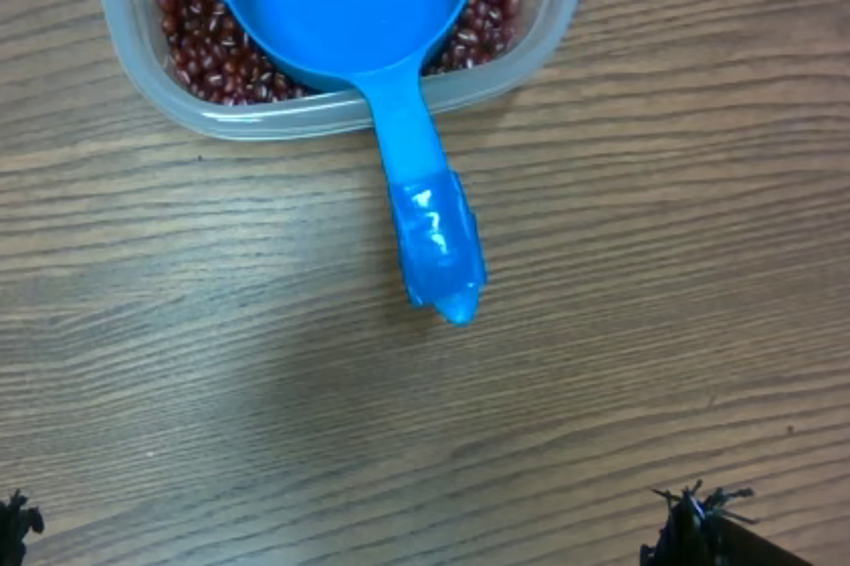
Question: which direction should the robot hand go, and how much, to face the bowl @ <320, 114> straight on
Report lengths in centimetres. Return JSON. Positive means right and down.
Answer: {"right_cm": -0.9, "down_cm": -3.7}

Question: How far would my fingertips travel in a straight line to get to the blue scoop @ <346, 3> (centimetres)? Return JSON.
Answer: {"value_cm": 21.7}

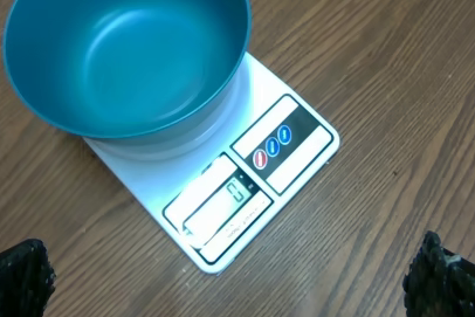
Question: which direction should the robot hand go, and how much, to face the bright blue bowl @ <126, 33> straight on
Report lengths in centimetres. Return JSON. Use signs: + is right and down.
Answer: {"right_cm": -9.4, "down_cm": -0.2}

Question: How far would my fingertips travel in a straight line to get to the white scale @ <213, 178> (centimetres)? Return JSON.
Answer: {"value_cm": 20.2}

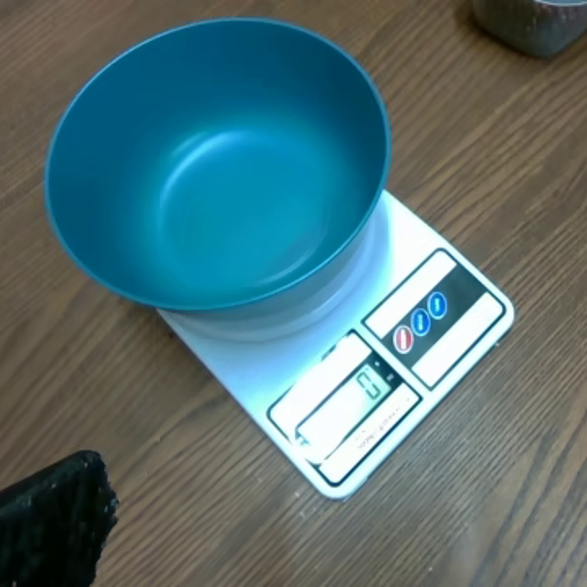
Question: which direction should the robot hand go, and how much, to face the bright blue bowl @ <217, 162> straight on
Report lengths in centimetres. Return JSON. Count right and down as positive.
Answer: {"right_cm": -9.4, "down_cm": -0.3}

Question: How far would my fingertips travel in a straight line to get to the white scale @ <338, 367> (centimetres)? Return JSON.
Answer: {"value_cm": 20.1}

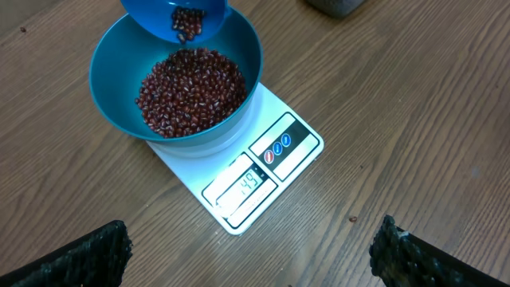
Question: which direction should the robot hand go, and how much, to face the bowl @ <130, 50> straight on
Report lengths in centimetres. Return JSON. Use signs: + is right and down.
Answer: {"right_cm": -14.1, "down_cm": -4.0}

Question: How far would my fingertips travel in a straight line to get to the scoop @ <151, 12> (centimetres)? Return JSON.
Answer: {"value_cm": 27.0}

